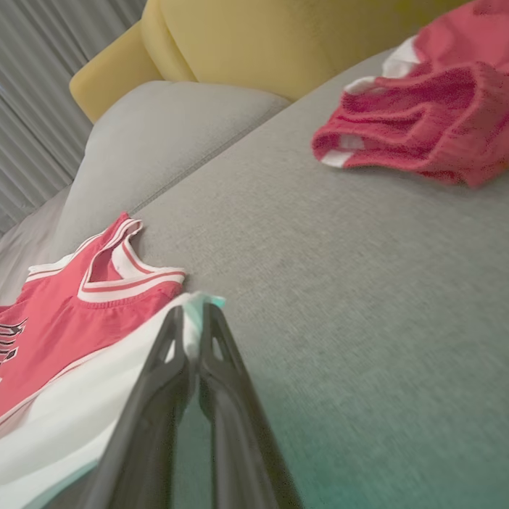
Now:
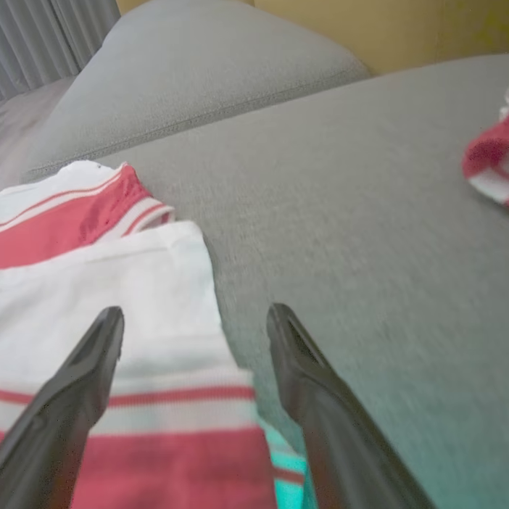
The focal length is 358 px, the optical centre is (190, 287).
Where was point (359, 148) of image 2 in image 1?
[265, 165]
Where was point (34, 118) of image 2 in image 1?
[45, 231]
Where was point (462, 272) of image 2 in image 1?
[323, 215]
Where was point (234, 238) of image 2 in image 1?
[194, 248]
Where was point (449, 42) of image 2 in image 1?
[337, 61]
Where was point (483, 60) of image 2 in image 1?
[353, 69]
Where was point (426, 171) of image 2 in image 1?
[304, 165]
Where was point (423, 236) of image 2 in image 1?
[301, 204]
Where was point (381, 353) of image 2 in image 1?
[280, 275]
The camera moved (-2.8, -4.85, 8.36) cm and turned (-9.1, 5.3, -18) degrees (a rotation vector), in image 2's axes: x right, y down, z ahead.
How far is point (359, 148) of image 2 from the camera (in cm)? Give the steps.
Same point in image 1: (265, 165)
Lens distortion: small
Without the rotation = (265, 165) rotated by (9.1, -5.3, 18) degrees = (279, 128)
Parallax in x = 279 − 359 = -80 px
Pixels from centre = 279 − 190 = 89 px
Depth = (focal length × move right − pixels from centre × move ahead) / parallax = (358 × (-2.8) − 89 × 8.36) / (-80) = (-1002.4 − 744.04) / (-80) = -1746.44 / (-80) = 21.8 cm
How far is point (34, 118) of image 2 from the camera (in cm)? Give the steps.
Same point in image 1: (45, 231)
Lens distortion: small
Without the rotation = (45, 231) rotated by (9.1, -5.3, 18) degrees = (33, 116)
Parallax in y = 116 − 118 = -2 px, too small to triangulate
Depth by eye ≈ 235.0 cm
